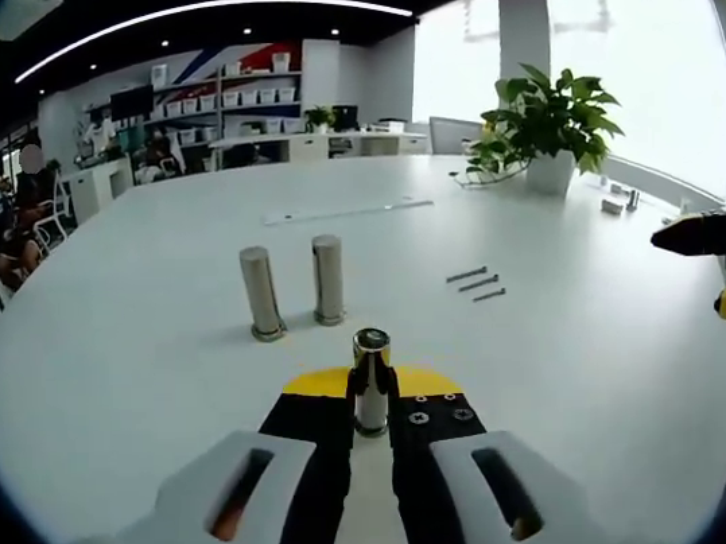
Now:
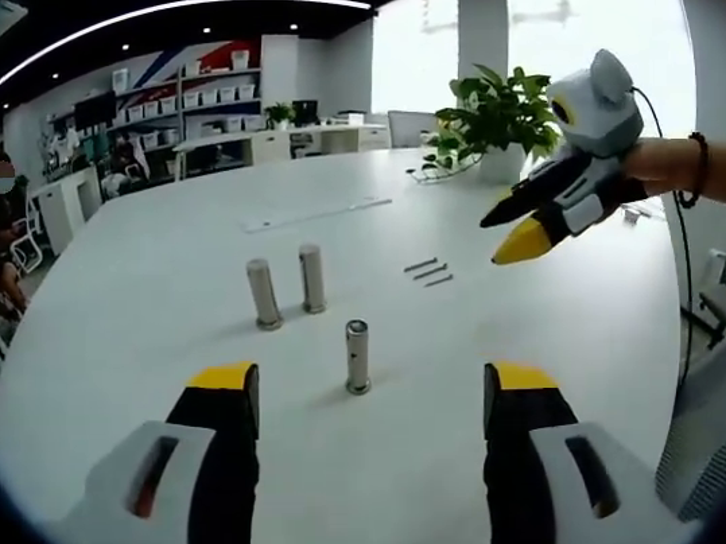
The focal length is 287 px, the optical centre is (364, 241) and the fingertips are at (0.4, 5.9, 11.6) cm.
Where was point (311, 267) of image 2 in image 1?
[327, 265]
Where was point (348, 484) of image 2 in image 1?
out of view
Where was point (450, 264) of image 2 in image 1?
[501, 276]
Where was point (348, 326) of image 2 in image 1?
[358, 335]
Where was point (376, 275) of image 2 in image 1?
[413, 284]
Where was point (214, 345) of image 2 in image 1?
[209, 350]
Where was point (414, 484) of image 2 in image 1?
out of view
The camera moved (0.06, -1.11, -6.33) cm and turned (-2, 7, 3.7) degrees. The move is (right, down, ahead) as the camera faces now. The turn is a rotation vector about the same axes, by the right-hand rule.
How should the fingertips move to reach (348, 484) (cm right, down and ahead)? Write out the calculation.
Match in image 1: out of view, so can't triangulate
Depth ~ 12.3 cm
Right of the camera ~ -1.0 cm
Down from the camera ~ 14.3 cm
From the fingertips = (right, down, depth) - fingertips = (-1.0, 14.3, 12.3) - (0.4, 5.9, 11.6) = (-1.4, 8.4, 0.7) cm
Would closing now pinch that exact spot? no
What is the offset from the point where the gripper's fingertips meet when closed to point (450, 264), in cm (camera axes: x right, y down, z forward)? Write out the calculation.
Match in image 1: (501, 276)
Lens distortion: too large to triangulate
Depth ~ 35.4 cm
Right of the camera ~ 11.0 cm
Down from the camera ~ 3.0 cm
From the fingertips = (right, down, depth) - fingertips = (11.0, 3.0, 35.4) - (0.4, 5.9, 11.6) = (10.6, -2.9, 23.8) cm
Would closing now pinch that exact spot? no
